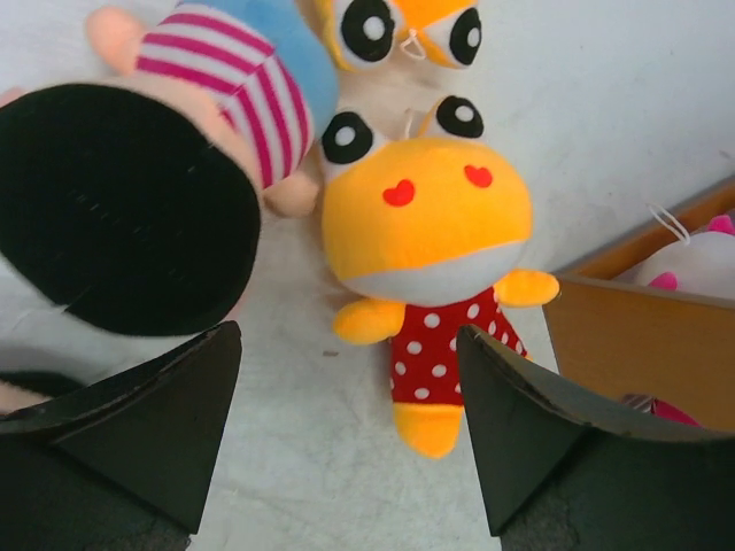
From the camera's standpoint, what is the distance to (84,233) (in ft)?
0.51

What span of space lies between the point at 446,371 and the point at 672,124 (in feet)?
1.02

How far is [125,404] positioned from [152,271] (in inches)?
3.68

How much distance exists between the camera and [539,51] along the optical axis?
1.056ft

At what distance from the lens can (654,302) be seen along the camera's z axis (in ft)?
0.85

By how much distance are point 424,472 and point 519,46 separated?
0.32 m

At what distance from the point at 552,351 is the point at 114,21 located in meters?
0.36

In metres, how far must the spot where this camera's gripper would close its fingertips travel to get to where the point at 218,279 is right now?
0.06

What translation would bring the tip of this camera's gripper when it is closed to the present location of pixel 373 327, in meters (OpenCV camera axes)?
(0.010, 0.009, 0.102)

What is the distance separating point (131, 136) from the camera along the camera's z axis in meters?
0.16

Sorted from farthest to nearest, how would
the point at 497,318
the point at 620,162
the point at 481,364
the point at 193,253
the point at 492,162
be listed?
1. the point at 620,162
2. the point at 497,318
3. the point at 492,162
4. the point at 193,253
5. the point at 481,364

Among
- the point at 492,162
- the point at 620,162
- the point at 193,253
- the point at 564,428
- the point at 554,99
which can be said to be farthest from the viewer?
the point at 620,162

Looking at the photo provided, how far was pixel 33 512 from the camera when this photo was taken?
2.41 inches

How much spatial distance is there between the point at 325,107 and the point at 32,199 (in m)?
0.13

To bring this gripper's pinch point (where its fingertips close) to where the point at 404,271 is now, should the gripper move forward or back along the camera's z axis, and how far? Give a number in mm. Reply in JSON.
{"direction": "forward", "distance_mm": 74}

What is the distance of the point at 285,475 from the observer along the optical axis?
0.29 meters

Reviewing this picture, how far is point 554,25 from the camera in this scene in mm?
324

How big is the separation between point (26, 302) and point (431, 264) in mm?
207

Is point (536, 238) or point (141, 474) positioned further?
point (536, 238)

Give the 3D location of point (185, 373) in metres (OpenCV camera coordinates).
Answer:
(-0.042, 0.022, 0.105)

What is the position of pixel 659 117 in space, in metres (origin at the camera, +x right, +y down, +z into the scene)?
(0.248, -0.137, 0.375)

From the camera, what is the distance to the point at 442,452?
0.27 m

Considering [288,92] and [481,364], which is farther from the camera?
[288,92]

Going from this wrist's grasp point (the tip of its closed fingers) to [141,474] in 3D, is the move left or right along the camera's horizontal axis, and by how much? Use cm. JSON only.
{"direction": "left", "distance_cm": 3.8}

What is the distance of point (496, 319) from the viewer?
0.26 metres

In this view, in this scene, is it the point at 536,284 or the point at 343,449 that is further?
the point at 343,449

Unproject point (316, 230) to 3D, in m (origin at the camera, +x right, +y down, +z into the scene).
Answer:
(-0.030, -0.031, 0.280)
